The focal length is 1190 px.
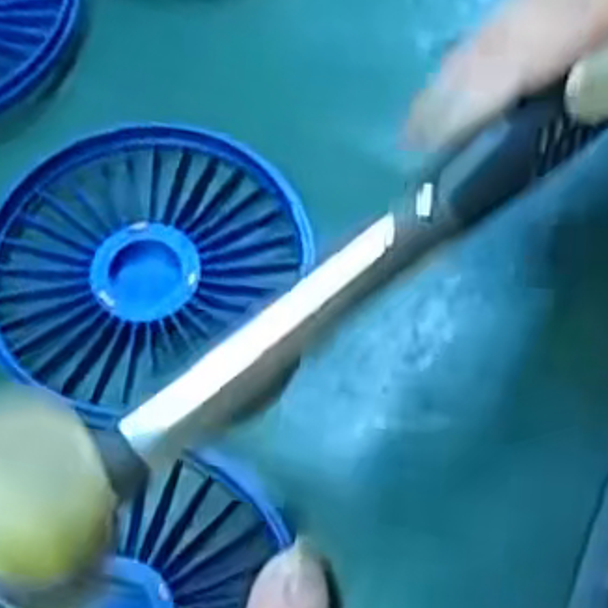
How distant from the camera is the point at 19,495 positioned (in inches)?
7.07

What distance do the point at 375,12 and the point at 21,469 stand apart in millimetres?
222

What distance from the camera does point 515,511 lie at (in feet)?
0.983

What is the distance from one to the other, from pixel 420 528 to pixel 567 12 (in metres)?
0.133

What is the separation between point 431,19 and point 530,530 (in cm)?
15.7

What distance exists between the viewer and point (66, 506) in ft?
0.596

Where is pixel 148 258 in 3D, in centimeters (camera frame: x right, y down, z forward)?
(-4.2, -1.2, 31.7)

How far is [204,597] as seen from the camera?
0.282m

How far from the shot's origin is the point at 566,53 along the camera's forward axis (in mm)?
234

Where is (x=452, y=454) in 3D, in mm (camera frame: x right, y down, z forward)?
(38, 38, 305)

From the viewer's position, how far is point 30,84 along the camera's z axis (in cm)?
34.0

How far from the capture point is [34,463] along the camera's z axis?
18.2 cm

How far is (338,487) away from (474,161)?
103 mm

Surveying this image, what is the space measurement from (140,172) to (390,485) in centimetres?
11.1

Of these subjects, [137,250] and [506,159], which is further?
[137,250]

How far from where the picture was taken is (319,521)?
30.0cm

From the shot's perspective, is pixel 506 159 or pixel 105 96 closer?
pixel 506 159

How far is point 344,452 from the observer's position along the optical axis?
0.305m

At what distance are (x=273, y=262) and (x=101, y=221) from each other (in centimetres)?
4.9

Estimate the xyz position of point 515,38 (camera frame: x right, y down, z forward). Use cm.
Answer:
(4.2, -5.3, 23.5)
